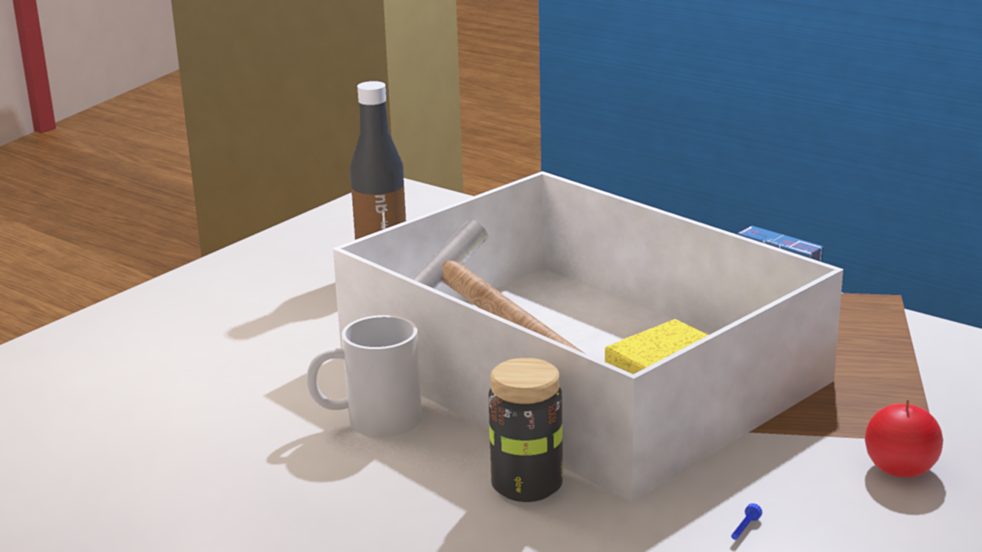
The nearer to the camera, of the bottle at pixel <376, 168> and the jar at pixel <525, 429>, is the jar.
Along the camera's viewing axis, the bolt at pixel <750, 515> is 1.2 m out.
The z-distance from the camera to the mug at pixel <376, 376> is 1.3 m.
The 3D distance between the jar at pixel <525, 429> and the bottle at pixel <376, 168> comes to 0.5 m.
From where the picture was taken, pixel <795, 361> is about 1.4 m away.
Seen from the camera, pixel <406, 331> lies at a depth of 1.4 m.
